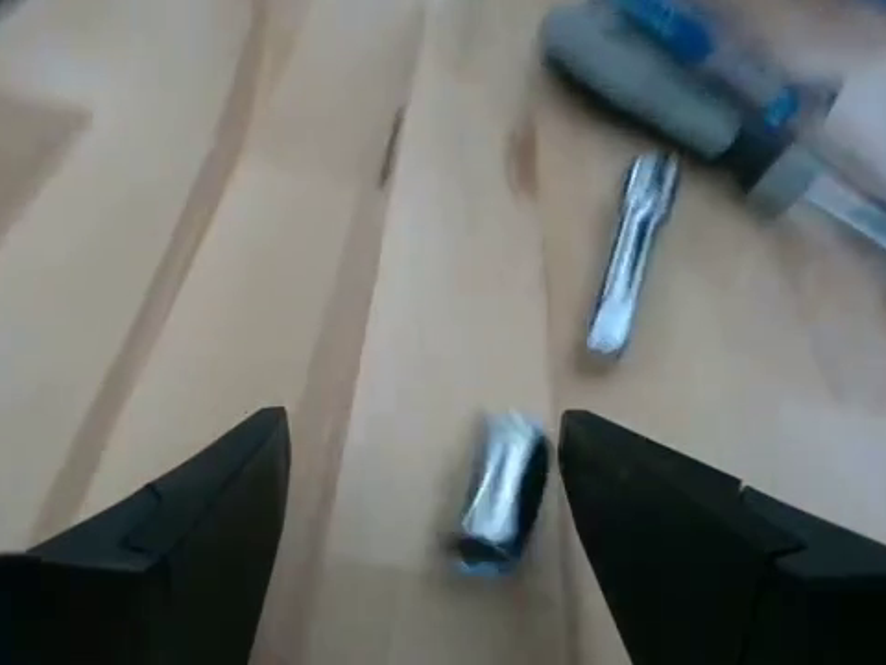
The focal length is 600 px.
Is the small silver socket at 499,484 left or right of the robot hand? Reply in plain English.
In this image, the small silver socket at 499,484 sits on the gripper's right.

